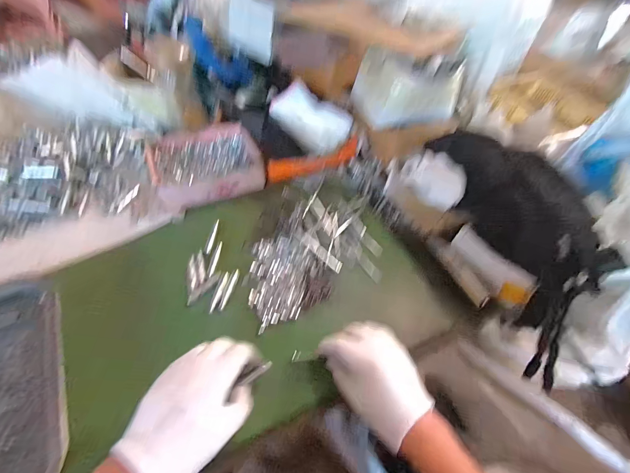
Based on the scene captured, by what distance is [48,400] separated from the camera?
0.287 metres

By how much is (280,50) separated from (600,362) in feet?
2.635

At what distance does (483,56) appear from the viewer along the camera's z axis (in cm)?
115.8

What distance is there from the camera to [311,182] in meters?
0.544

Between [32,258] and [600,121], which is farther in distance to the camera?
[600,121]

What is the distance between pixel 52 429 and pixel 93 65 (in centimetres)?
58.3

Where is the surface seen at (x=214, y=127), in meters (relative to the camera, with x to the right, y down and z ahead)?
(-0.196, -0.212, 0.560)

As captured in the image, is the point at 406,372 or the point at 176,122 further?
the point at 176,122

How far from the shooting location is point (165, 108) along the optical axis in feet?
1.719

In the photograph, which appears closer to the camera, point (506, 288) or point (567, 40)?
point (506, 288)

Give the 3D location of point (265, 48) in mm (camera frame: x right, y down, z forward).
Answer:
(-99, -374, 571)

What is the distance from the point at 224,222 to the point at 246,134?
0.190 metres

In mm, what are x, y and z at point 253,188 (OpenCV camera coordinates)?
(-110, -86, 511)

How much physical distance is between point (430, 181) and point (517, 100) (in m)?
1.293

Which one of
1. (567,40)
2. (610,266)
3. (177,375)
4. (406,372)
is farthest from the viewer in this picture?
(567,40)

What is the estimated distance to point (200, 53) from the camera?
61.0 centimetres

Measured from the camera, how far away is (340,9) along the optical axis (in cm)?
50.1

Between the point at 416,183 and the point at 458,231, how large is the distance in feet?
0.316

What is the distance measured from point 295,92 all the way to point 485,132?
781mm

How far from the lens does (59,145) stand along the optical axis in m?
0.504

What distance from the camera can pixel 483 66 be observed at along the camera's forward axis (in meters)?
1.170

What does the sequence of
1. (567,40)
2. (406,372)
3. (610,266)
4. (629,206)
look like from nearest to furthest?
(406,372) → (610,266) → (629,206) → (567,40)

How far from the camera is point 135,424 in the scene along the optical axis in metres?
0.234
